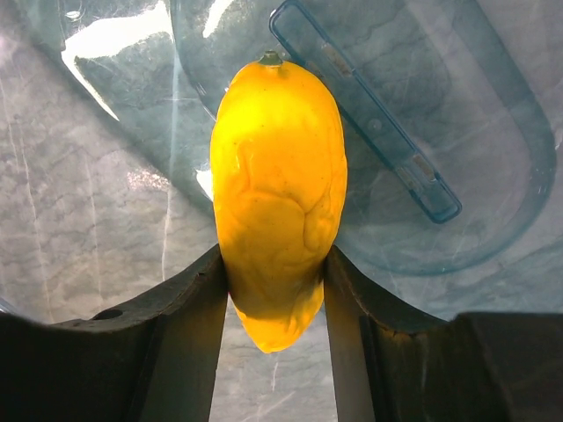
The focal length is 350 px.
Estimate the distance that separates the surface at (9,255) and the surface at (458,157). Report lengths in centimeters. 25.0
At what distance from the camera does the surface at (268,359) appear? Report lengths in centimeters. 22.0
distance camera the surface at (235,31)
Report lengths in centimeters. 13.1
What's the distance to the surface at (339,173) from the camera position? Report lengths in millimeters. 109
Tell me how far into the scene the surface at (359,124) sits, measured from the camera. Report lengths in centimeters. 14.3
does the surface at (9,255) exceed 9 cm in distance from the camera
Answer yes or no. yes
